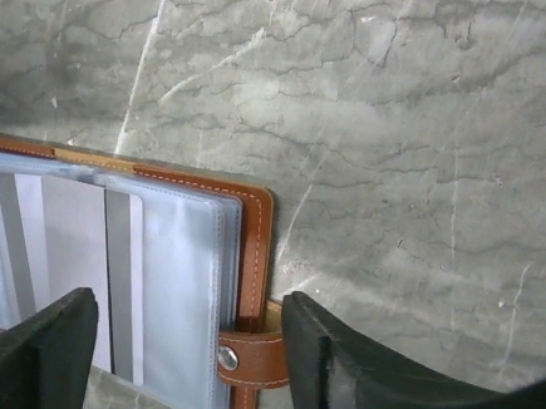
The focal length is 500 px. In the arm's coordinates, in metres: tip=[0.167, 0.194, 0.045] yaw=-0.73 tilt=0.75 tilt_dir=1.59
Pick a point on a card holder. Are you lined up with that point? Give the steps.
Card holder: pixel (250, 349)
Where the gripper would land if lowered vertically: (245, 262)
Gap right in the picture ≈ 0.008 m
Gap up in the picture ≈ -0.027 m
Picture right, in the arm's axes = (cos(yaw), sin(yaw)) = (cos(-0.73), sin(-0.73)) = (0.745, -0.667)
Picture up, in the arm's axes = (-sin(yaw), cos(yaw)) = (0.667, 0.745)
Move = gap right × picture right + gap up × picture up = 0.008 × (0.745, -0.667) + (-0.027) × (0.667, 0.745) = (-0.012, -0.025) m
Target = tip + move = (0.167, 0.194) + (-0.012, -0.025) = (0.155, 0.169) m
Length of the move = √((-0.012)² + (-0.025)²) = 0.028 m
Lined up (within 0.02 m)? 0.028 ≥ 0.02, so no
